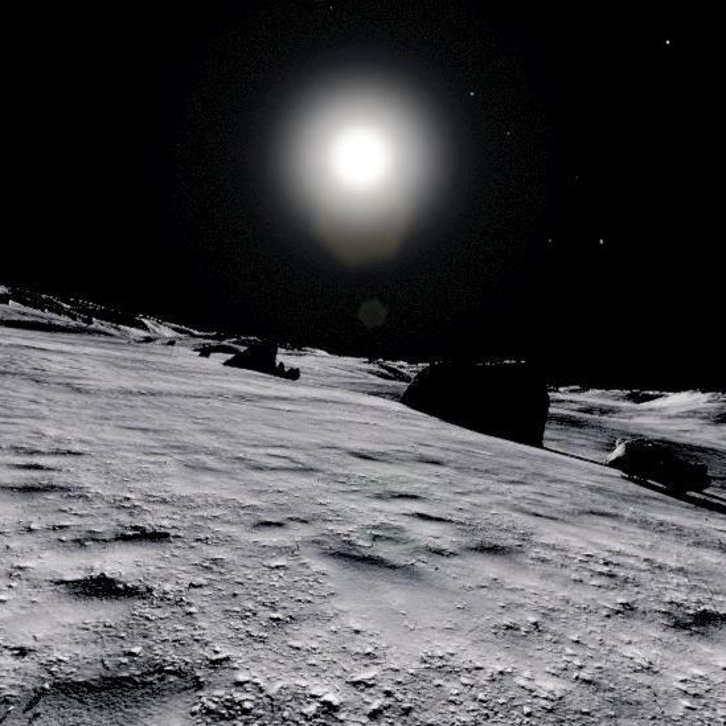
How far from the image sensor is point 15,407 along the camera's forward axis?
1142 centimetres

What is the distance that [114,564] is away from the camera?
3815mm

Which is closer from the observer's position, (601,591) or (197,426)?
(601,591)

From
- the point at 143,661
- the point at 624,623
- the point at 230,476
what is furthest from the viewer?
the point at 230,476

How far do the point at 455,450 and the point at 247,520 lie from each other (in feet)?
31.0

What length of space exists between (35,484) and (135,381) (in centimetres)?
1854

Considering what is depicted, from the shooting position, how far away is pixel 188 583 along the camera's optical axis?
3.63 meters

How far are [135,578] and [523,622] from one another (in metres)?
3.32

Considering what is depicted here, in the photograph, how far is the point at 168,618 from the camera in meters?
3.14

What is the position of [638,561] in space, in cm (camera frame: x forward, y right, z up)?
(559, 369, -268)

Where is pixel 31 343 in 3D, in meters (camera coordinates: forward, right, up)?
(44.44, -33.87, 1.92)

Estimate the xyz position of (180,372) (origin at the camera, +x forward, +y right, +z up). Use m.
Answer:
(33.01, -13.97, -0.80)

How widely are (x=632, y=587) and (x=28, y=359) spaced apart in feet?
111

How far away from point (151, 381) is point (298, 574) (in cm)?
2245

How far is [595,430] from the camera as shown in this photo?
7486 cm

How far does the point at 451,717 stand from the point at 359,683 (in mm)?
589

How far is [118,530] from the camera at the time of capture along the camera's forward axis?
4521 mm

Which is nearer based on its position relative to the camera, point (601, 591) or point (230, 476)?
point (601, 591)

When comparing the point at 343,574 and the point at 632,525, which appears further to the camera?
the point at 632,525

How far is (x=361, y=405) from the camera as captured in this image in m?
25.9

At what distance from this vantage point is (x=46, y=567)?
363 cm

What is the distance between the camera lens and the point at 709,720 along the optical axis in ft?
9.09

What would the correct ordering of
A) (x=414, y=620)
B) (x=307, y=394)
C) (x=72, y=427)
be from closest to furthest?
(x=414, y=620) < (x=72, y=427) < (x=307, y=394)
